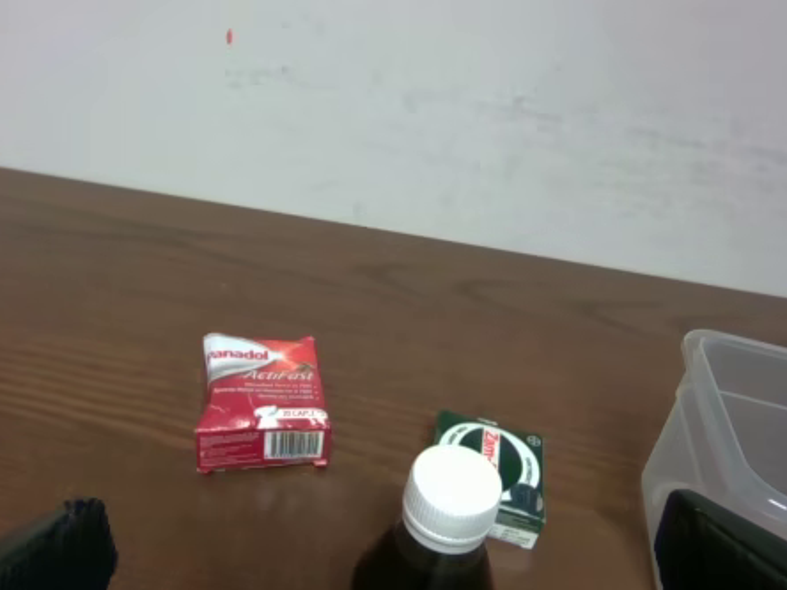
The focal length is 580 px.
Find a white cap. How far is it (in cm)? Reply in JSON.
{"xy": [451, 498], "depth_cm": 17.4}
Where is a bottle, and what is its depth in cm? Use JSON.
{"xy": [424, 578], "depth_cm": 18.5}
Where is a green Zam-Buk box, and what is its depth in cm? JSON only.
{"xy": [511, 449], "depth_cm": 31.7}
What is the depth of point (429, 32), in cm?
50.2
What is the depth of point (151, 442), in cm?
32.4
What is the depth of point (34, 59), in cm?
55.4
